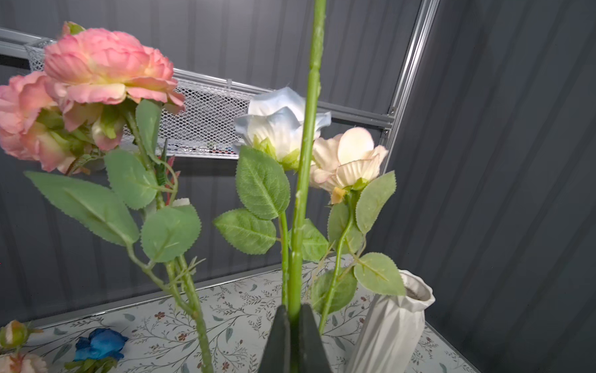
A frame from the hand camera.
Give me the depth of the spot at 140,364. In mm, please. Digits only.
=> 386
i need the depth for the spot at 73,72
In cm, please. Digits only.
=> 12.4
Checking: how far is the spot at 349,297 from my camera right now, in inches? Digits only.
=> 7.8
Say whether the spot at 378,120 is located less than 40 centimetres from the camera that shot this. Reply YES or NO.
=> NO.
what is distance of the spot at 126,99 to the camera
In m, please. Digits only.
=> 0.147
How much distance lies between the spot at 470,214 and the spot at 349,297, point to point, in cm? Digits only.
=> 53.4
